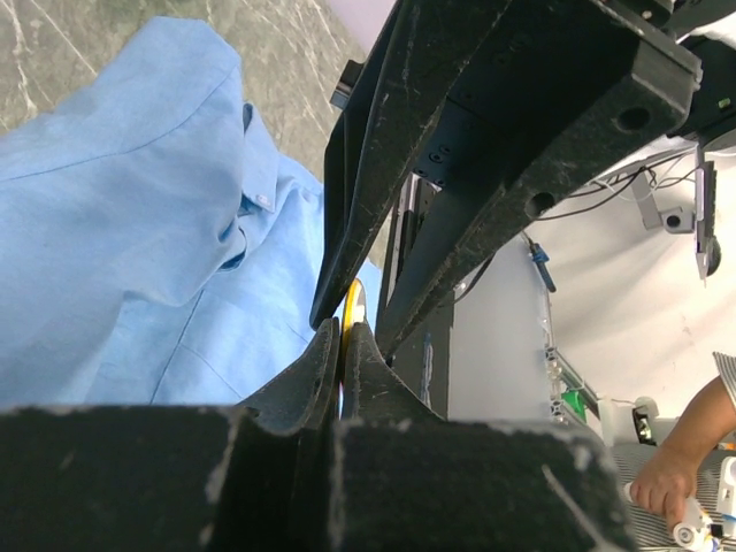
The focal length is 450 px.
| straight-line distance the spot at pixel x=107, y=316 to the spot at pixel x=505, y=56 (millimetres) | 189 |
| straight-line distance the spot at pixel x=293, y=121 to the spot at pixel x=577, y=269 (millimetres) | 1024 |
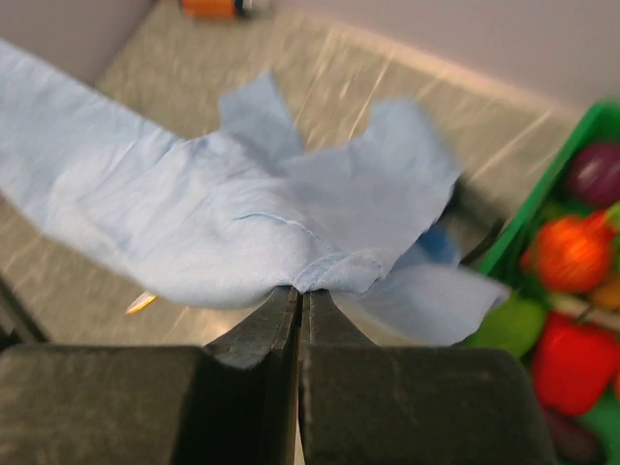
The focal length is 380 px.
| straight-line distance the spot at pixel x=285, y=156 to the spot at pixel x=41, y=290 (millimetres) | 503 |
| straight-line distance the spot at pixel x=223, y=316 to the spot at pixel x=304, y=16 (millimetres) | 524 |
